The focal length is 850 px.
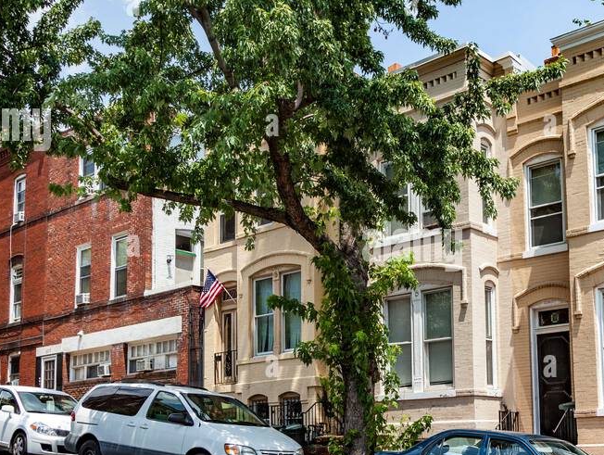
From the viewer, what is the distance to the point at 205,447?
45.6 ft

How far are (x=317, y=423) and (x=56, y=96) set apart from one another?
32.6ft

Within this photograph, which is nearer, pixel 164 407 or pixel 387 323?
pixel 164 407

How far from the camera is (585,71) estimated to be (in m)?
16.4

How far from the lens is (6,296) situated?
34186 mm

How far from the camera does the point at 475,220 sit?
58.5 ft

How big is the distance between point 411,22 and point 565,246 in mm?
5668

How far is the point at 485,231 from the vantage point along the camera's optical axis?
17.9 metres

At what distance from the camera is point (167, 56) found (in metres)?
14.7

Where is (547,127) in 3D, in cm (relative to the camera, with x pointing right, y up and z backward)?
(515, 211, -1758)

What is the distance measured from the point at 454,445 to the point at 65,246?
22.1m

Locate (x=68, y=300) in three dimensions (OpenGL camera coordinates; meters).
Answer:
(-7.88, -2.54, -30.20)

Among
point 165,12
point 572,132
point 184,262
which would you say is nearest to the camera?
point 165,12

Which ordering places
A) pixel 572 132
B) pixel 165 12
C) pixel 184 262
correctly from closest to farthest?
pixel 165 12, pixel 572 132, pixel 184 262

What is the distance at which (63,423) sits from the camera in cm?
1871

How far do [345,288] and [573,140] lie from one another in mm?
5573

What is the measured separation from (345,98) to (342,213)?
2.67 m

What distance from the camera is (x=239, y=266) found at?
23314mm

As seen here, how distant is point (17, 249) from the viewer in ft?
111

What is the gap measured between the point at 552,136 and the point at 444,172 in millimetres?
4988

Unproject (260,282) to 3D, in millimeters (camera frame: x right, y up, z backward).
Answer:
(-1072, -1465, -22956)

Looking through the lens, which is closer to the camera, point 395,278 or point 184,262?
point 395,278

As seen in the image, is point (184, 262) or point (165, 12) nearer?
point (165, 12)
